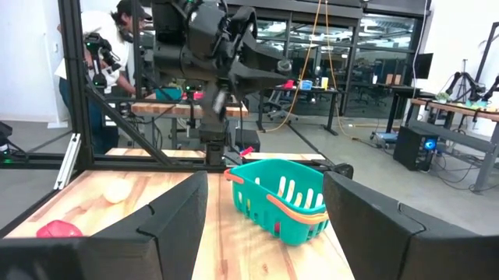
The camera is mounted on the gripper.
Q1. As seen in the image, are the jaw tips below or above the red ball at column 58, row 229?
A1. above

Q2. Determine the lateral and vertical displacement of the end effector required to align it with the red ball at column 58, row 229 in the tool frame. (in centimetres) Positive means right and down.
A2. [-30.9, 21.2]

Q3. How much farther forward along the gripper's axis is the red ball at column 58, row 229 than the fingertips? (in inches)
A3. 8.6

